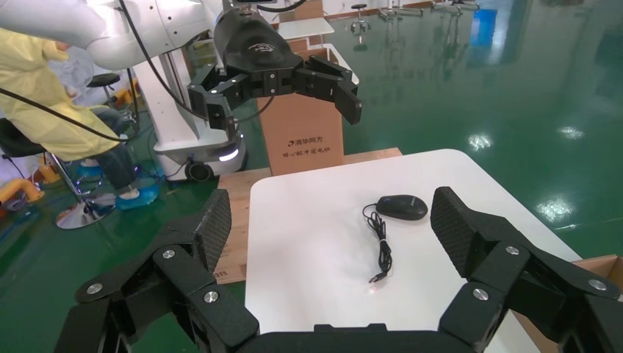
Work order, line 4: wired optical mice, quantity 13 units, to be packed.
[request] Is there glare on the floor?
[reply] Yes, bright light reflections
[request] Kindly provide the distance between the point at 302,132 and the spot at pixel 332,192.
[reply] 3.0 ft
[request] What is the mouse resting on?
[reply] A white tabletop
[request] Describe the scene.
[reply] A robot gripper's black jaws frame a white table with a computer mouse and its bundled cord on it. Behind it are a white robot arm with another black gripper, cardboard packaging and a glossy green floor. A person in a yellow garment is sitting at the left.
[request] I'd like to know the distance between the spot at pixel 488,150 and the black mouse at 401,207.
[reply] 6.2 ft
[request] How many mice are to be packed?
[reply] The work order lists 13 units to be packed.
